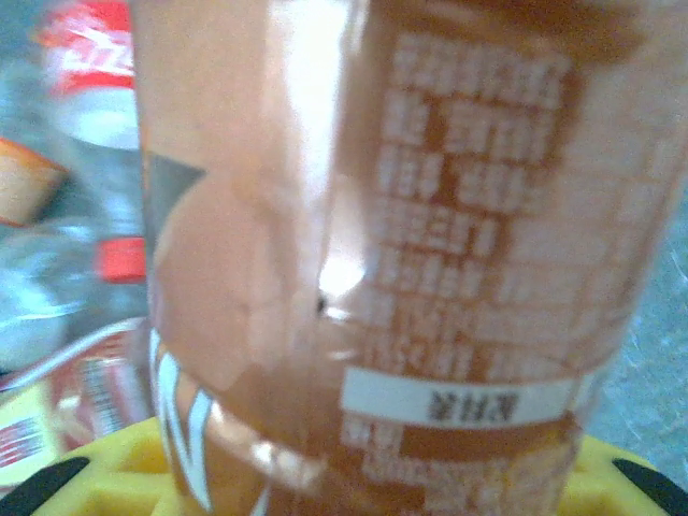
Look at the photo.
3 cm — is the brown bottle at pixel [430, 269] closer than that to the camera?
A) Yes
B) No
B) No

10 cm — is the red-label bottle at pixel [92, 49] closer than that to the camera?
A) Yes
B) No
B) No

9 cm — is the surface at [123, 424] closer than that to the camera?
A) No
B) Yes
A) No

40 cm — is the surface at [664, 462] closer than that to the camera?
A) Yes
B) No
A) Yes

